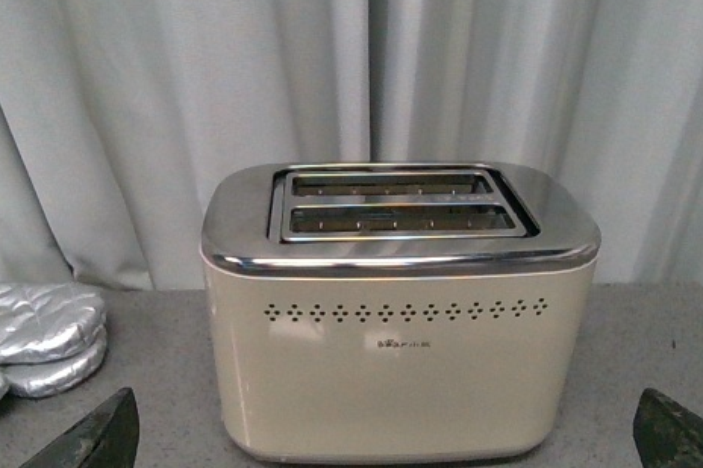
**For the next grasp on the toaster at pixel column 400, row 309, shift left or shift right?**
Right.

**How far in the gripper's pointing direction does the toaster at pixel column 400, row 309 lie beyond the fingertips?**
0.218 m.

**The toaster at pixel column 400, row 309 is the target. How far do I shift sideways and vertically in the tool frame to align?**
0.035 m to the right and 0.128 m down.

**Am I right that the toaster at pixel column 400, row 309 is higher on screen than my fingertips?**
Yes.

